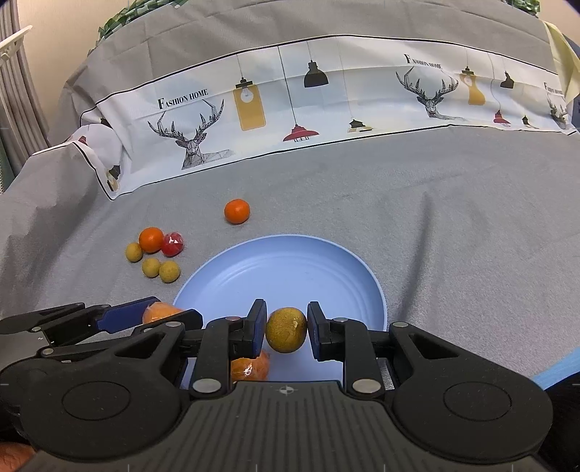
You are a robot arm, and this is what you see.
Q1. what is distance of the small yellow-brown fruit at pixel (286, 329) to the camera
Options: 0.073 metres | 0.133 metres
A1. 0.133 metres

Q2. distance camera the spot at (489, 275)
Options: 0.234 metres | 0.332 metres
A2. 0.234 metres

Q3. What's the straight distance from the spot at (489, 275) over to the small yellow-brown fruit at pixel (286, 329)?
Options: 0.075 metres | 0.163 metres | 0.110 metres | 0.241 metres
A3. 0.241 metres

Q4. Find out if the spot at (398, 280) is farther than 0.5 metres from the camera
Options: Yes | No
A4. No

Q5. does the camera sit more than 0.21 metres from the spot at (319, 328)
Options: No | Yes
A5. No

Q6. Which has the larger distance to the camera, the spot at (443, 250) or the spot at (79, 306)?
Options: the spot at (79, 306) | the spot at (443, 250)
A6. the spot at (443, 250)

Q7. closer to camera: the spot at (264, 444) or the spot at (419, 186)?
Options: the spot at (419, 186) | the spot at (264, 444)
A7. the spot at (264, 444)

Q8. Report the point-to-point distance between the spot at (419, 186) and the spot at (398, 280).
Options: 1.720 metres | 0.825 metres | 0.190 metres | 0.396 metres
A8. 0.190 metres

